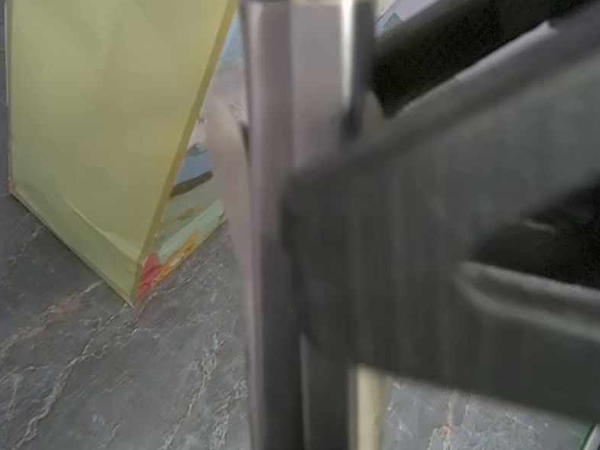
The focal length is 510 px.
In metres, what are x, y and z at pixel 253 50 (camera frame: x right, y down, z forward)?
(-0.005, -0.019, 0.058)

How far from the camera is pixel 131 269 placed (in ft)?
1.00

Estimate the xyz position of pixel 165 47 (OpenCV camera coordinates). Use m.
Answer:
(-0.053, -0.067, 0.205)

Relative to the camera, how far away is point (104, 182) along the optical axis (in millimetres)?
269

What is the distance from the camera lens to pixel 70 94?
24.9 centimetres

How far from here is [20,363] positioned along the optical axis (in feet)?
0.96

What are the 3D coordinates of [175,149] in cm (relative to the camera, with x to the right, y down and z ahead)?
(-5.5, -3.2, 22.9)

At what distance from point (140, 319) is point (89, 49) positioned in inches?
6.52

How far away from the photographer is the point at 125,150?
24.8cm

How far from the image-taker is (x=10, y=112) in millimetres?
283

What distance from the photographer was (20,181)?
323mm

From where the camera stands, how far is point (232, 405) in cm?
32.6

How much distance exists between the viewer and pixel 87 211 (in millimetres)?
291

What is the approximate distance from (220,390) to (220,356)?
2.1cm
